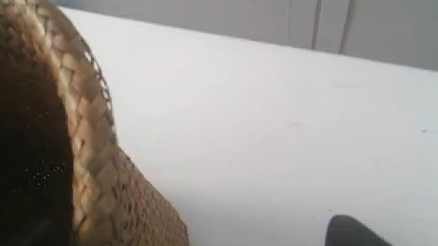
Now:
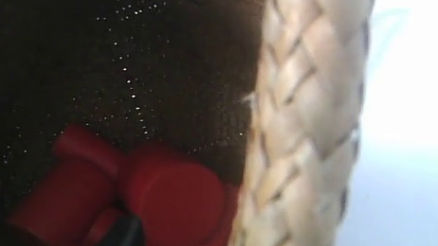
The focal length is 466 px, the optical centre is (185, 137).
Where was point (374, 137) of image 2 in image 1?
out of view
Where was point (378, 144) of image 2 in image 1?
out of view
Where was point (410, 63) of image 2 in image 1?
out of view
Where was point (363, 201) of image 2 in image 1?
out of view
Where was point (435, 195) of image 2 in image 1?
out of view
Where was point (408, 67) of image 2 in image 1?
out of view
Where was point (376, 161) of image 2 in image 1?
out of view
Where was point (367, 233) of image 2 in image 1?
out of view
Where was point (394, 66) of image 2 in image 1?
out of view
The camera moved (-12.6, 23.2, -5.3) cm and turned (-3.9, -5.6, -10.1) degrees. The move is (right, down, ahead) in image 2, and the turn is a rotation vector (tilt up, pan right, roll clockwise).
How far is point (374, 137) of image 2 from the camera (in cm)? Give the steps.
Same point in image 1: out of view, so can't triangulate
Estimated depth ≈ 34.2 cm
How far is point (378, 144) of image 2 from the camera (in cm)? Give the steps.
Same point in image 1: out of view, so can't triangulate
Estimated depth ≈ 33.9 cm
